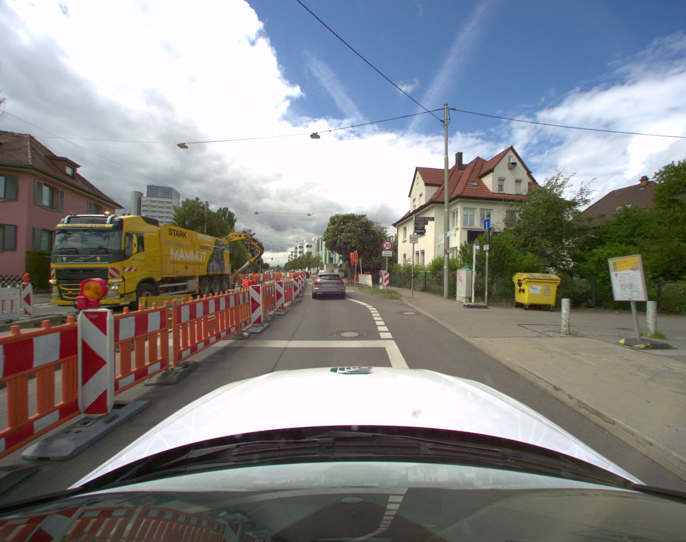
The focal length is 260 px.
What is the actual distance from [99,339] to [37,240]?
2141 cm

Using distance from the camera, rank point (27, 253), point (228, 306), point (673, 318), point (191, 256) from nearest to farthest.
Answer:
point (228, 306)
point (673, 318)
point (191, 256)
point (27, 253)

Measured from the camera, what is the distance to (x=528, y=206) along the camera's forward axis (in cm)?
1419

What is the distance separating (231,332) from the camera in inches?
224

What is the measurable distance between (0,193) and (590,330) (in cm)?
2840

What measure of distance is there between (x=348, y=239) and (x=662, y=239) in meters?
21.1

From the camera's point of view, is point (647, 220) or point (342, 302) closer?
point (342, 302)

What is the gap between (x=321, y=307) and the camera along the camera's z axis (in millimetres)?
10685

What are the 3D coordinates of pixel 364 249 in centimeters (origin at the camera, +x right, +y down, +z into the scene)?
(165, -186, 2481)

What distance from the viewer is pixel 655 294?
1078 cm

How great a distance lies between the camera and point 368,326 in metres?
7.07

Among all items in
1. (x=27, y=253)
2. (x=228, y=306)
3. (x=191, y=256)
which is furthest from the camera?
(x=27, y=253)

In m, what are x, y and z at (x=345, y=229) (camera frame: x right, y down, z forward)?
(-0.26, -3.80, 24.55)

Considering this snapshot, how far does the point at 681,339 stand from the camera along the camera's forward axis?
5.38 m

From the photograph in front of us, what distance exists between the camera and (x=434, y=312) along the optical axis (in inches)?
347

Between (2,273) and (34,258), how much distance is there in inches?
94.7

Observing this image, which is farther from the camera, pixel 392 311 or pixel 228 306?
pixel 392 311

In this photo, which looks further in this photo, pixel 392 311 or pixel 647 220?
pixel 647 220

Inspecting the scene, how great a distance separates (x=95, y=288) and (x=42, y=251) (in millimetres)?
10677

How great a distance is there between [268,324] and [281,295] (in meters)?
2.39

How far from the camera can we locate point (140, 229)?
10.2m

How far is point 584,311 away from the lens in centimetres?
1004

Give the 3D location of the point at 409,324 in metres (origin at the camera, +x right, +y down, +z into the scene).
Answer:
(1.69, 1.51, 7.09)
